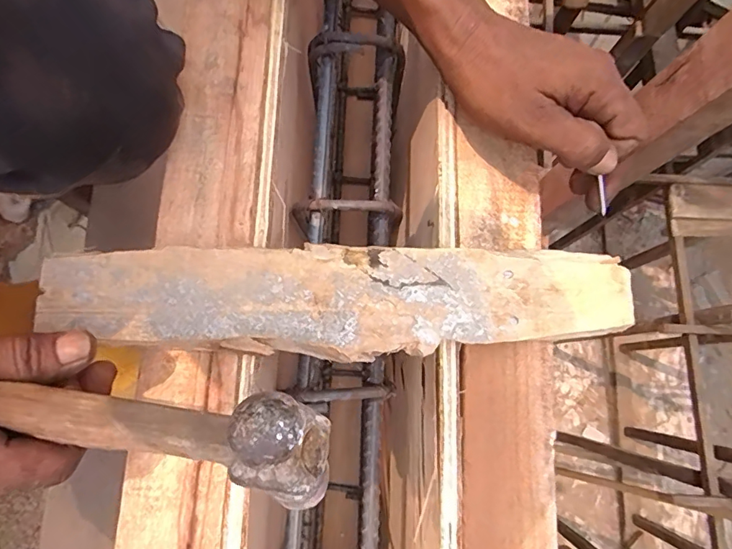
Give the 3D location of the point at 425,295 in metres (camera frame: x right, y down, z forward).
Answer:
(0.035, 0.012, 0.280)

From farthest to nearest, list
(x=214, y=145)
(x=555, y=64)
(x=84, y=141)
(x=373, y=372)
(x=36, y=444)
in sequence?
(x=373, y=372) → (x=214, y=145) → (x=555, y=64) → (x=84, y=141) → (x=36, y=444)

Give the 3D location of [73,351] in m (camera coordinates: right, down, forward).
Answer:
(-0.139, 0.036, 0.224)

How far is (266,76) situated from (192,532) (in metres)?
0.285

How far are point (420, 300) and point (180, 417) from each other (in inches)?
5.67

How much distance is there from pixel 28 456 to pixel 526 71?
1.007 ft

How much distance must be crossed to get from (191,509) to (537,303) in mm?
233

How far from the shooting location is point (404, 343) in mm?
275

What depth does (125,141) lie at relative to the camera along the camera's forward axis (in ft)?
0.782

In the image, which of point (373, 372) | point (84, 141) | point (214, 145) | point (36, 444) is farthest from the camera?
point (373, 372)

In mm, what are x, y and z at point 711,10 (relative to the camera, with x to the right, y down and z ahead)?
(1332, -1017, 1820)

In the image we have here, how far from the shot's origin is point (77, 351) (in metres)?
0.225

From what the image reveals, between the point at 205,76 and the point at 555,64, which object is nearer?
the point at 555,64

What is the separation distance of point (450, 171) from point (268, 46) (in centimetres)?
15.1

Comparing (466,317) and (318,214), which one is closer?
(466,317)

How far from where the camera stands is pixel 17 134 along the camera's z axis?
22.1cm

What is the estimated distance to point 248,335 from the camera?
0.269m

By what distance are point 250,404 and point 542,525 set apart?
8.14 inches

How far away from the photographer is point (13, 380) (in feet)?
0.700

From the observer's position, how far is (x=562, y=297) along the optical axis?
0.286 metres

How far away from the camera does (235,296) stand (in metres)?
0.272

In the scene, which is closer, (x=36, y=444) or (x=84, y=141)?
(x=36, y=444)

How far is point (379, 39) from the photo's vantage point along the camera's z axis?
38.2cm
